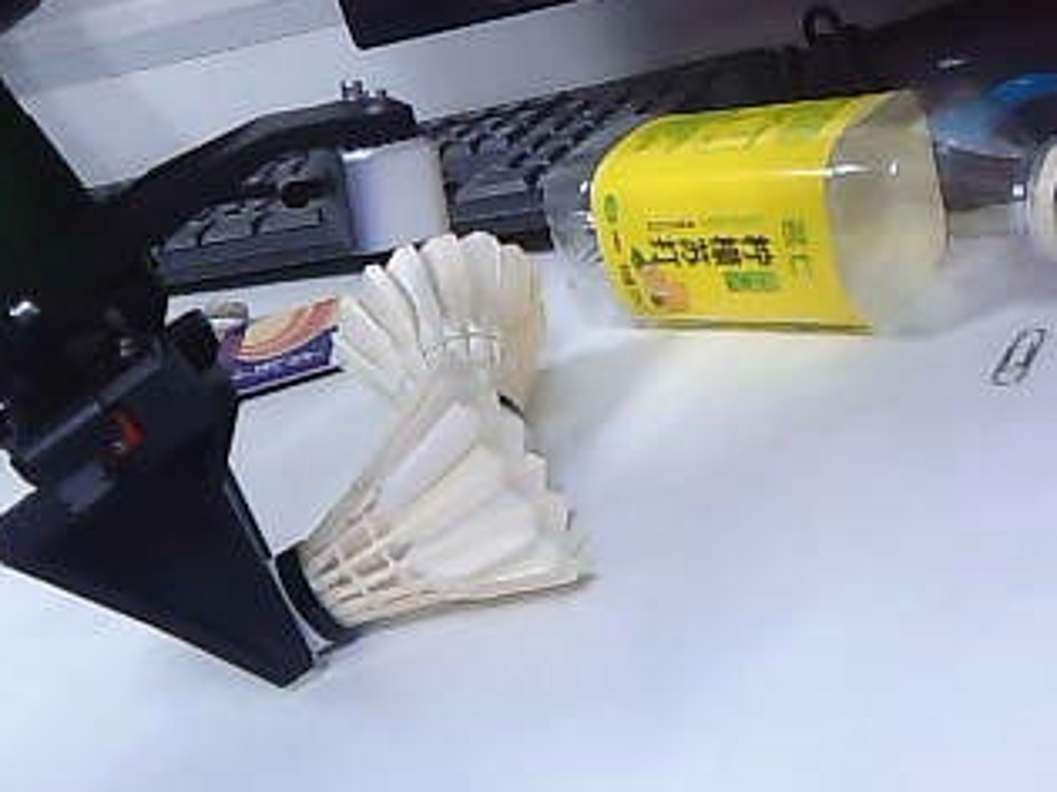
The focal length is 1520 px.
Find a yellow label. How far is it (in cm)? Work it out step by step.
Pixel: (709, 203)
Edges: (732, 324), (739, 109)
Span in the image = √((739 - 732)² + (324 - 109)²) = 215 px
True span ≈ 6.2 cm
Depth = focal length × true span / span in the image = 1520 × 6.2 / 215 = 43.8 cm
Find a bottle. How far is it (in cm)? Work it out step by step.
Pixel: (813, 213)
Edges: (847, 99), (847, 327)
Span in the image = 327 - 99 = 228 px
True span ≈ 6.2 cm
Depth = focal length × true span / span in the image = 1520 × 6.2 / 228 = 41.3 cm
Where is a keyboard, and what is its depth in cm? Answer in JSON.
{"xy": [286, 226], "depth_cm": 64.4}
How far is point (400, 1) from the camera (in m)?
0.60
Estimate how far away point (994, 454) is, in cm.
35.9
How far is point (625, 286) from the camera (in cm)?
47.5
